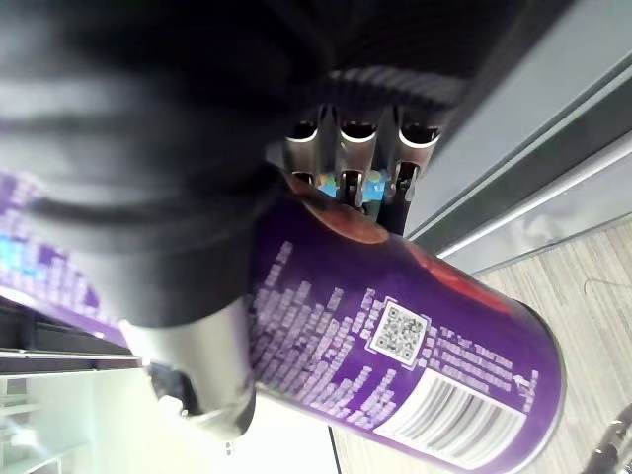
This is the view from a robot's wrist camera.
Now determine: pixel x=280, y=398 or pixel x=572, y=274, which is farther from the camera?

Pixel x=572, y=274 is farther.

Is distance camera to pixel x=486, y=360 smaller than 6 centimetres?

No.

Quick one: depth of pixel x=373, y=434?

Roughly 9.0 centimetres from the viewpoint.

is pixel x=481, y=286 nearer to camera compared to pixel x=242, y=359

No.

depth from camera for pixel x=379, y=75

Close to 7.3 centimetres.

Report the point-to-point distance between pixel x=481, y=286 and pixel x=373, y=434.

That's roughly 6.3 centimetres.

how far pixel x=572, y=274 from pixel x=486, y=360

About 85.6 centimetres, straight-line.

